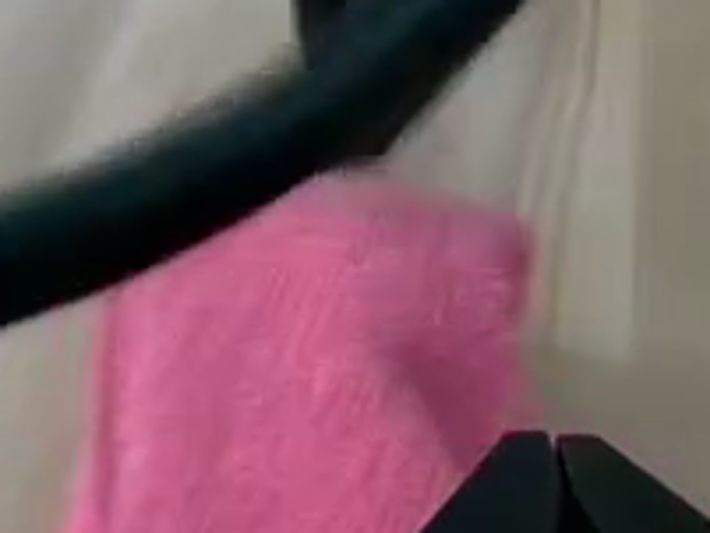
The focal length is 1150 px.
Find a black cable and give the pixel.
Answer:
[217, 142]

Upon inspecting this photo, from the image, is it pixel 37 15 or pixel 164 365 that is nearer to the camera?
pixel 164 365

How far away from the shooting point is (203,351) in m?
0.228

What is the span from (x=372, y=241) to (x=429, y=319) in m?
0.022

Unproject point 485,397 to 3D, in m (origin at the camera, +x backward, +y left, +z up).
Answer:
(-0.225, -0.026, -0.026)

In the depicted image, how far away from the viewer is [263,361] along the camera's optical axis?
0.747 feet

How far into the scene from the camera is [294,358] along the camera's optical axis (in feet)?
0.749

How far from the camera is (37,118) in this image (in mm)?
263

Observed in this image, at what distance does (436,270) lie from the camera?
241 mm

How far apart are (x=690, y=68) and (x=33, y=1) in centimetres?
16.3

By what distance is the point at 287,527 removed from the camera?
0.686ft

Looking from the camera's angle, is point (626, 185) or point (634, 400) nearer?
point (634, 400)

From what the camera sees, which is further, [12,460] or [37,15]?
[37,15]

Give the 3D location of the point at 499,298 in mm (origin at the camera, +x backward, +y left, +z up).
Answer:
(-237, -31, -7)

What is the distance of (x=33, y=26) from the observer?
0.280 metres

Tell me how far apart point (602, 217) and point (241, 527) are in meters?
0.107

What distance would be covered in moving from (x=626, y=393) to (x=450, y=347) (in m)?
0.037

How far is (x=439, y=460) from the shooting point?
0.216m
